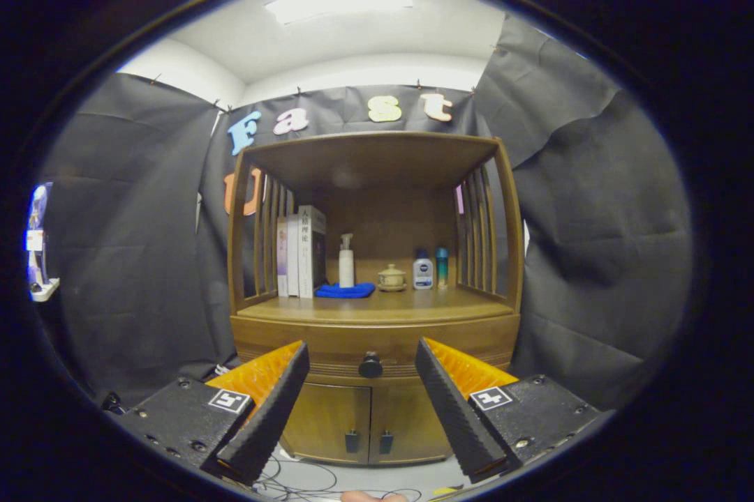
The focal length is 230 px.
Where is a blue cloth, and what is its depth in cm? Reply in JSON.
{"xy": [330, 291], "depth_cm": 57.3}
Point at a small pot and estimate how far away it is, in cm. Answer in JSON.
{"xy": [392, 277], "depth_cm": 62.8}
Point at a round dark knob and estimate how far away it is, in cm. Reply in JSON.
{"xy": [371, 367], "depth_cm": 29.9}
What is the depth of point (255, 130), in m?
1.128
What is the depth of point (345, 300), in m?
0.534
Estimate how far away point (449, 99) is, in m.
1.103
